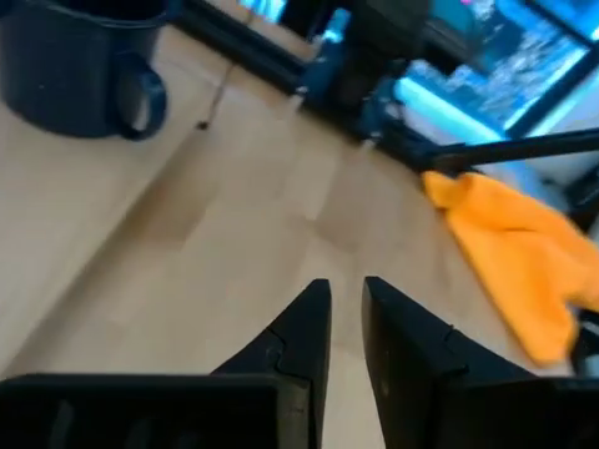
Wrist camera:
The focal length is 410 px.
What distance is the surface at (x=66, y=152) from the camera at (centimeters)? about 26.5 cm
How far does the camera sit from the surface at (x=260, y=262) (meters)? about 0.338 m
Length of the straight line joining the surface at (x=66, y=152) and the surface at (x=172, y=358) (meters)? about 0.150 m
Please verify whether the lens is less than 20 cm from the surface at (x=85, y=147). no
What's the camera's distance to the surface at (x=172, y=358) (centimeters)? about 25.8 cm
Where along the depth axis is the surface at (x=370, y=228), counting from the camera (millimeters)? about 434 mm
